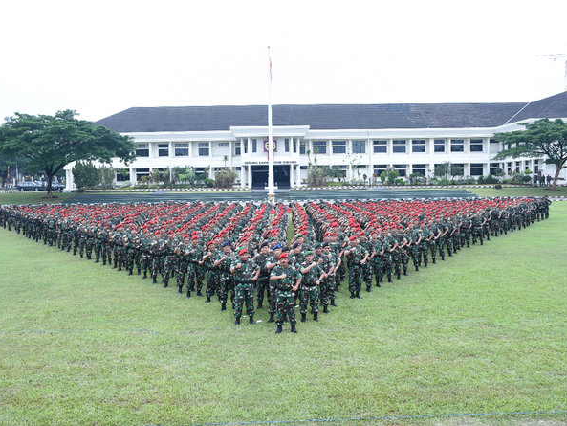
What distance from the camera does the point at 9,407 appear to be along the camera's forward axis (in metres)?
6.11

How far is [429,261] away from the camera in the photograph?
15450 millimetres

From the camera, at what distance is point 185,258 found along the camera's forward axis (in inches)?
445

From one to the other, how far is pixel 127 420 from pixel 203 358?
1822mm

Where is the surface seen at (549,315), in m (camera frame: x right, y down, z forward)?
(4.75, 1.83, 9.41)

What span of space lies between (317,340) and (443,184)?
44.9m

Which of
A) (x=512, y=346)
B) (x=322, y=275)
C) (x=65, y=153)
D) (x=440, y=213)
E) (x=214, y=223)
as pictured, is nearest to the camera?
(x=512, y=346)

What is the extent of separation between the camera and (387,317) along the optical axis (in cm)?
948

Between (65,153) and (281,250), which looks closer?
(281,250)

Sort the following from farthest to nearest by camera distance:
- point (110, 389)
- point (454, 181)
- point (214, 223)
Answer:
point (454, 181)
point (214, 223)
point (110, 389)

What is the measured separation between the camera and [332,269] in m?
9.88

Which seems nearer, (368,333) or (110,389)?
(110,389)

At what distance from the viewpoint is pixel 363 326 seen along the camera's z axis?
29.3 ft

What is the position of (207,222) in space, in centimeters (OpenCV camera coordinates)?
(-252, 32, 1747)

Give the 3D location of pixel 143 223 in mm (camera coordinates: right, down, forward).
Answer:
(-4661, 351, 17470)

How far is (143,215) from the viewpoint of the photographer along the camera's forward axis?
20.0m

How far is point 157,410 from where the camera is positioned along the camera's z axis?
6026mm

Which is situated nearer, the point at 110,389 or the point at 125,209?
the point at 110,389

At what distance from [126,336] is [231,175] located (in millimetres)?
41509

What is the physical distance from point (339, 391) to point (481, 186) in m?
46.1

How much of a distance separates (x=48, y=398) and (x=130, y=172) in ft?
168

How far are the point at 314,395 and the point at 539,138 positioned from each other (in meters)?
41.3

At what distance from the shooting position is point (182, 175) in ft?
171
